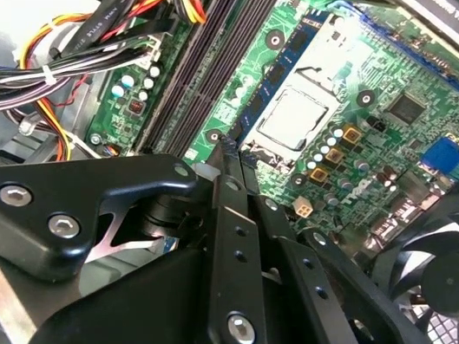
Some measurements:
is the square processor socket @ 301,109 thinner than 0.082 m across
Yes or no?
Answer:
yes
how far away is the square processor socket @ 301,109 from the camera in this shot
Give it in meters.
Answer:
0.228 m
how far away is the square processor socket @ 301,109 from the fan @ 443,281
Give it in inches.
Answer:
5.1 in
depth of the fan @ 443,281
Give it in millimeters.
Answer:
190 mm
